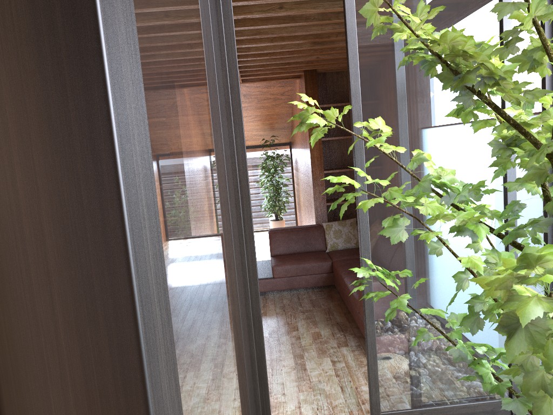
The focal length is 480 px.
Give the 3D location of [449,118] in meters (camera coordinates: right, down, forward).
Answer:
(0.77, -0.43, 2.25)

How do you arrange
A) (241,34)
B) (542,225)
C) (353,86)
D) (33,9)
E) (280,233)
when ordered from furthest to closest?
(280,233)
(241,34)
(353,86)
(542,225)
(33,9)

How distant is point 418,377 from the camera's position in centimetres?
241

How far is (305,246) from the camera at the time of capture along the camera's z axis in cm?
525

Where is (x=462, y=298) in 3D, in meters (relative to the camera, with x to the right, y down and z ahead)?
(0.88, 0.44, 2.37)

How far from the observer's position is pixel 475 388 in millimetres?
2432

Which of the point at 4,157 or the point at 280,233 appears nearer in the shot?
the point at 4,157

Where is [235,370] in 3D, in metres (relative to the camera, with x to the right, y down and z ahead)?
(-0.14, 0.48, 1.42)

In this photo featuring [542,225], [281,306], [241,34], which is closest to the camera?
[542,225]

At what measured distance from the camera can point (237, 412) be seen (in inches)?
53.9

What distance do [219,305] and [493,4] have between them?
6.33 feet

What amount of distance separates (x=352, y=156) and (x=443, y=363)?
3875 millimetres

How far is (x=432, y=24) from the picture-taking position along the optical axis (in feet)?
7.20

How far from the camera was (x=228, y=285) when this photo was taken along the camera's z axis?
145 cm

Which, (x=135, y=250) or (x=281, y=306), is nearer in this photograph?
(x=135, y=250)

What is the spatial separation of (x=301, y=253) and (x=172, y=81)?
4.56 metres

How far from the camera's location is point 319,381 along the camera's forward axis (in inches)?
118

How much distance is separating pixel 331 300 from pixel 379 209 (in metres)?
2.41

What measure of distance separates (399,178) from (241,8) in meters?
1.51

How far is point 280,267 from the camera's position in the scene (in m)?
4.83

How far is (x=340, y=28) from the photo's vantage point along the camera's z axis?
11.6ft

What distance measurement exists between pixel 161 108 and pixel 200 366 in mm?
410
